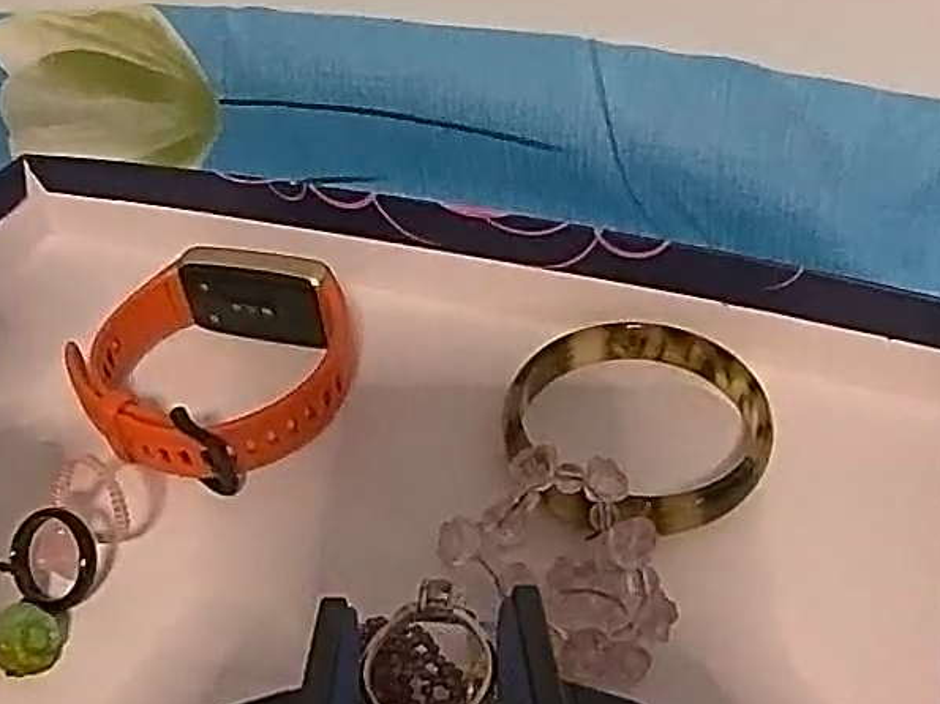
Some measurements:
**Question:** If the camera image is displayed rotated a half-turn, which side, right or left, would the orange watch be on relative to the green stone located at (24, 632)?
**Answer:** left

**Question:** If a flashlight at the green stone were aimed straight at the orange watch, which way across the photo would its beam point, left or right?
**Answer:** right

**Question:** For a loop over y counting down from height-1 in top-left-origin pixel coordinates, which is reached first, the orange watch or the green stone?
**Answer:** the green stone

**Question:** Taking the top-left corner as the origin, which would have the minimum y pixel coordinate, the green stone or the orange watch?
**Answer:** the orange watch

